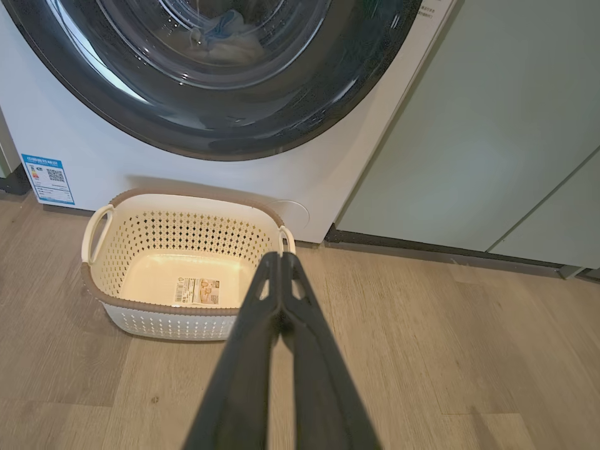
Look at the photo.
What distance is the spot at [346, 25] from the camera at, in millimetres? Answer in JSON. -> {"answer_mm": 365}
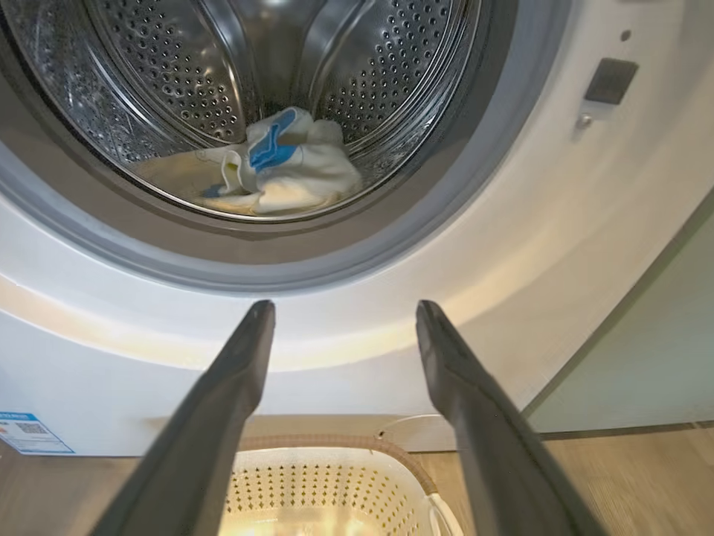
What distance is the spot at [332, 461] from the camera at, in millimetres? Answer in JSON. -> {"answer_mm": 386}
